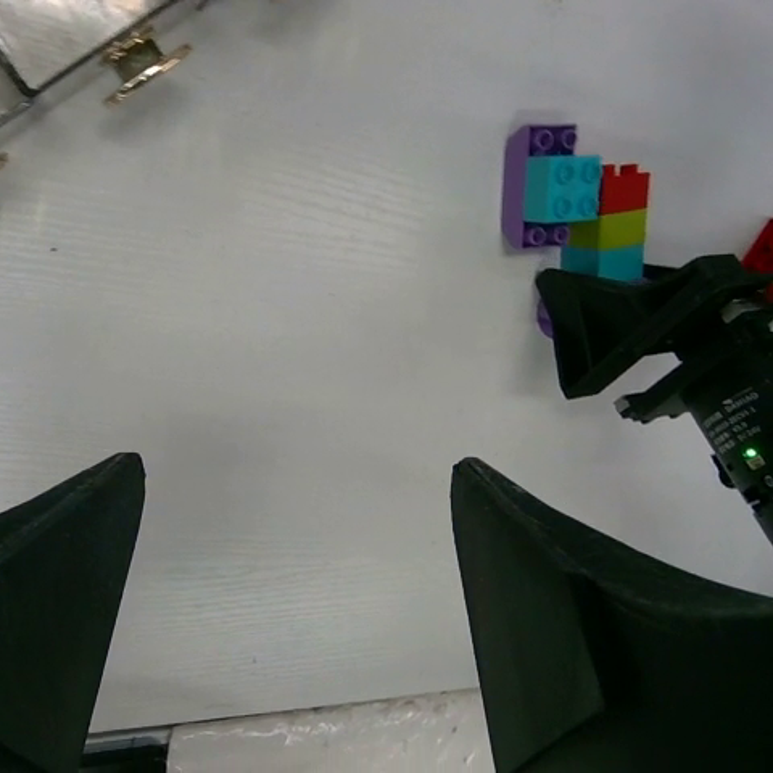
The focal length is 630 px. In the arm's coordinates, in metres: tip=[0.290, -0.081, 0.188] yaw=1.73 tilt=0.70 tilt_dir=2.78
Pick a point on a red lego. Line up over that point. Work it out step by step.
Red lego: at (628, 186)
Going straight down, the gripper lands at: (168, 336)
Error right in the image ≈ 0.235 m
Error up in the image ≈ 0.072 m
Image right, in the arm's axes = (cos(yaw), sin(yaw)) = (cos(1.73), sin(1.73)) = (-0.159, 0.987)
Image up, in the arm's axes = (-sin(yaw), cos(yaw)) = (-0.987, -0.159)
Move = error right × image right + error up × image up = 0.235 × (-0.159, 0.987) + 0.072 × (-0.987, -0.159) = (-0.108, 0.220) m
Target = tip + move = (0.290, -0.081) + (-0.108, 0.220) = (0.182, 0.139) m
Length of the move = √((-0.108)² + 0.220²) = 0.245 m
Lined up to begin with (within 0.02 m)? 0.245 ≥ 0.02, so no
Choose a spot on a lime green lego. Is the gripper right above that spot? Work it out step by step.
Lime green lego: at (624, 229)
Going straight down, the gripper lands at: (168, 336)
Error right in the image ≈ 0.236 m
Error up in the image ≈ 0.049 m
Image right, in the arm's axes = (cos(yaw), sin(yaw)) = (cos(1.73), sin(1.73)) = (-0.159, 0.987)
Image up, in the arm's axes = (-sin(yaw), cos(yaw)) = (-0.987, -0.159)
Move = error right × image right + error up × image up = 0.236 × (-0.159, 0.987) + 0.049 × (-0.987, -0.159) = (-0.086, 0.225) m
Target = tip + move = (0.290, -0.081) + (-0.086, 0.225) = (0.204, 0.144) m
Length of the move = √((-0.086)² + 0.225²) = 0.241 m
Lined up (within 0.02 m)? 0.241 ≥ 0.02, so no
